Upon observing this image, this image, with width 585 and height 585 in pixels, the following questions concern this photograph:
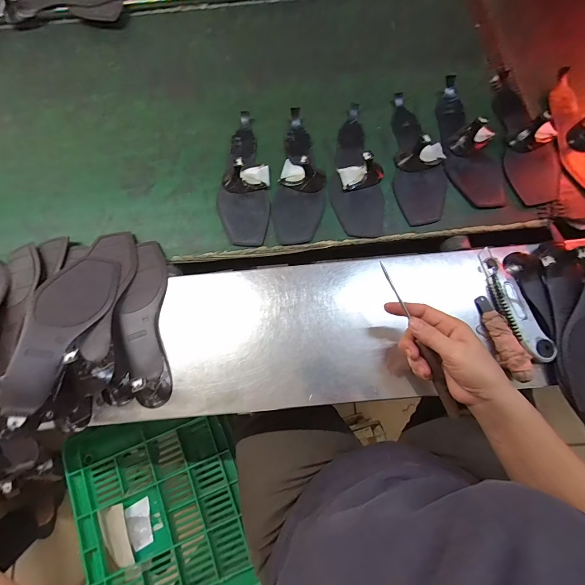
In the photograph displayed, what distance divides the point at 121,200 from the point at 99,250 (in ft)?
0.348

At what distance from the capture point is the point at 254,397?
16.52 inches

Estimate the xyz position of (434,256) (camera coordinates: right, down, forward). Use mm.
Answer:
(210, -54, 467)

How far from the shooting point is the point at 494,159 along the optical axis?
537mm

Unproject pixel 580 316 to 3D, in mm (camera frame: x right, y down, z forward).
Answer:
(369, 30, 405)

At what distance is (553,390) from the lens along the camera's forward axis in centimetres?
41.2

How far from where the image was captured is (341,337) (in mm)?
435

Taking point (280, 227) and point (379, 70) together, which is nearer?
point (280, 227)

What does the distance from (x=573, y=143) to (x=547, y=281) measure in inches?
11.20

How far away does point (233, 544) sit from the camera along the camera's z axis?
572 mm

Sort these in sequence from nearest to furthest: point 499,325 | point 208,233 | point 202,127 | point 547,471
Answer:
point 547,471
point 499,325
point 208,233
point 202,127

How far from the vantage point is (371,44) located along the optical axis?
2.025 feet

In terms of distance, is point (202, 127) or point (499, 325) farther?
point (202, 127)

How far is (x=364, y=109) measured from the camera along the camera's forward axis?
0.566m

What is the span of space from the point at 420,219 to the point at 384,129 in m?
0.190

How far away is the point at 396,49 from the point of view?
612 mm

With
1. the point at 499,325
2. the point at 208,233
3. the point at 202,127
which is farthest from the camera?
the point at 202,127

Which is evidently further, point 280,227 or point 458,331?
point 280,227

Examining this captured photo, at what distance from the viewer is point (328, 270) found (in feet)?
1.519

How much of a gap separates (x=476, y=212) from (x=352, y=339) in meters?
0.291

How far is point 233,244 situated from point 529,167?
0.513 meters

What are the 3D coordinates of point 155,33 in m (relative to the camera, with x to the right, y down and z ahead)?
(-0.281, -0.533, 0.649)

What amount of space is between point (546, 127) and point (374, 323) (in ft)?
1.474
